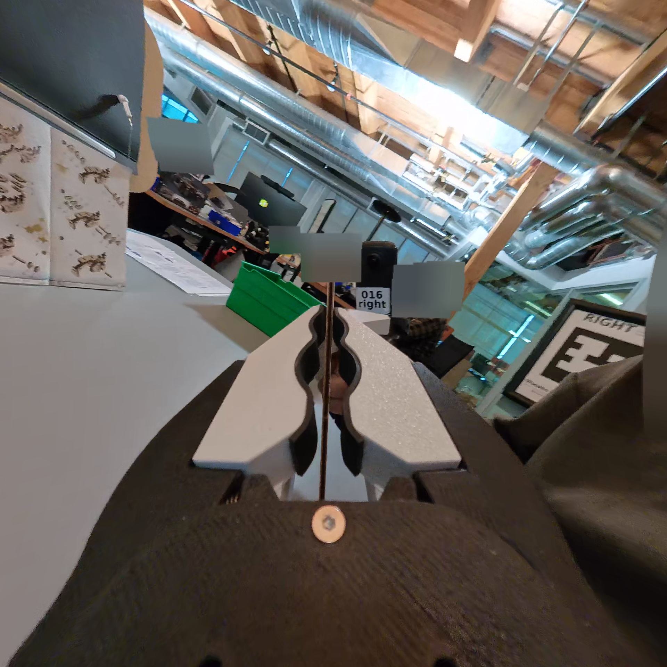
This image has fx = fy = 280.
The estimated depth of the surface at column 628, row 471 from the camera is 23.8 cm.
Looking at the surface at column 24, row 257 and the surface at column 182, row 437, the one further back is the surface at column 24, row 257.
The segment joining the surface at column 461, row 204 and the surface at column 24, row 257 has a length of 491.0 cm.
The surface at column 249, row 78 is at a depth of 456.7 cm.
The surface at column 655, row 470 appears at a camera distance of 22.3 cm.
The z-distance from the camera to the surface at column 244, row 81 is 463.8 cm.
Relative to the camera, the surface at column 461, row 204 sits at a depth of 422.3 cm.
